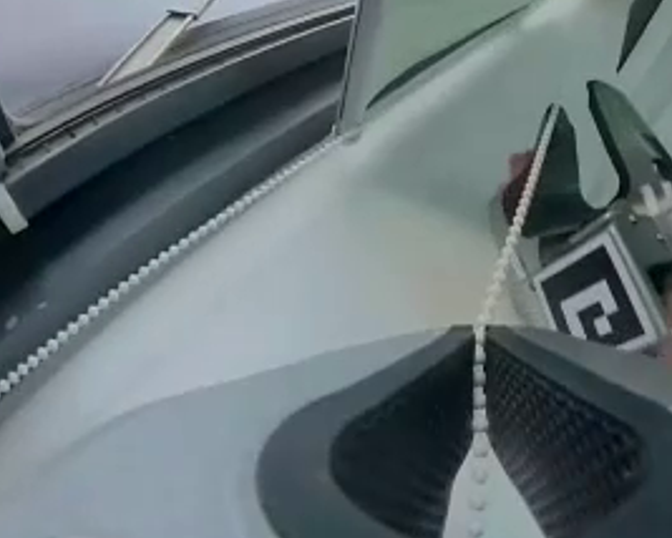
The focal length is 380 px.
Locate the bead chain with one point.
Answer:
[504, 257]

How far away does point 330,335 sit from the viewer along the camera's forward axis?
0.236m

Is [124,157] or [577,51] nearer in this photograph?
[124,157]

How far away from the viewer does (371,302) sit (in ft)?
0.813

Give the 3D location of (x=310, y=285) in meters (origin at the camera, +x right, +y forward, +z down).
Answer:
(-0.016, 0.251, 0.010)

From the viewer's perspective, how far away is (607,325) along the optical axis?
148 millimetres

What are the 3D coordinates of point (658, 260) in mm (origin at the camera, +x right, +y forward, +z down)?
(156, 148, 6)

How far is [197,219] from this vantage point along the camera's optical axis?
0.256 m

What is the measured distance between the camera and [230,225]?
0.265 metres

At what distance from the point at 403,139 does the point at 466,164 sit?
6.2 centimetres

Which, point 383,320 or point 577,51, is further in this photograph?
point 577,51

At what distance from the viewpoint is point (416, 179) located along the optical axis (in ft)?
0.991

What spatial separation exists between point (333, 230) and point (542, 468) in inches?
8.17

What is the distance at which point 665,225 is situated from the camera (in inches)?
6.12

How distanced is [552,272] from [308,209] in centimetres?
17.1

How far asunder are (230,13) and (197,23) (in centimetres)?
3.9

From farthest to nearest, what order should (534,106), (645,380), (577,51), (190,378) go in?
(577,51) → (534,106) → (190,378) → (645,380)

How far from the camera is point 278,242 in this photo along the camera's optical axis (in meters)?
0.263
